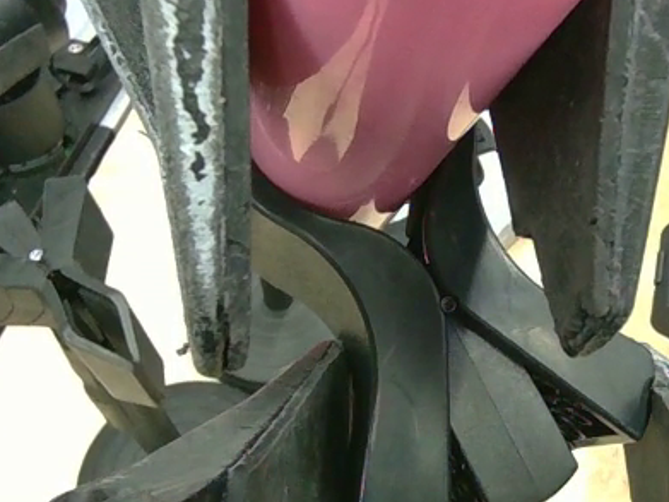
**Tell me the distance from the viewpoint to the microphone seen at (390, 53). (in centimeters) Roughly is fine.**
Somewhere near 7 centimeters.

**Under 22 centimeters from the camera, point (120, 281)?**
No.

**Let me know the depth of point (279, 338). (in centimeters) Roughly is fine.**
It's 44 centimeters away.

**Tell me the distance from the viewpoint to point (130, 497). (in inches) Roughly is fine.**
Around 3 inches.

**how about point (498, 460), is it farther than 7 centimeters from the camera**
Yes.

